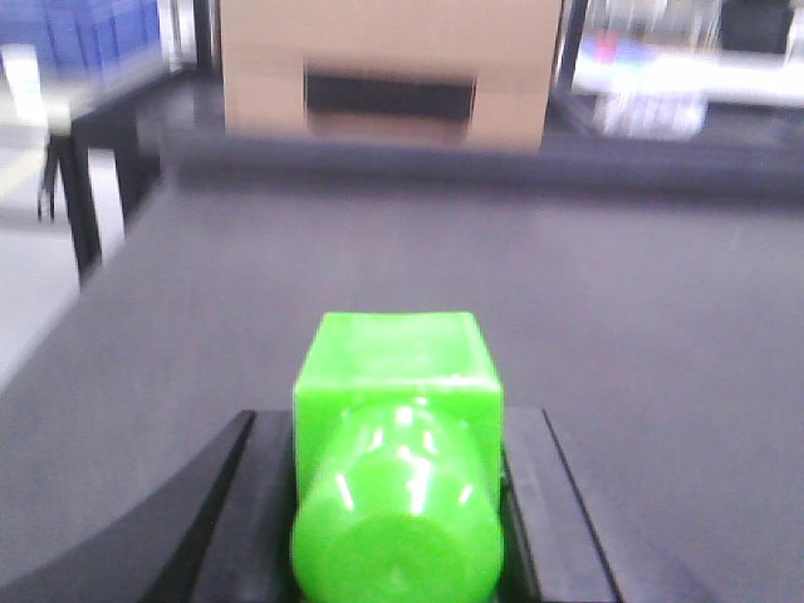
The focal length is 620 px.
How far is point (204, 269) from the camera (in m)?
0.67
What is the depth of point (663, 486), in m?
0.44
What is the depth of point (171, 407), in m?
0.48
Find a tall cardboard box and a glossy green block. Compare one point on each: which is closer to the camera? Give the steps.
Tall cardboard box: at (486, 50), depth ≈ 82.8 cm
Glossy green block: at (400, 390), depth ≈ 9.1 cm
Comparison: 9.1 < 82.8
Answer: glossy green block
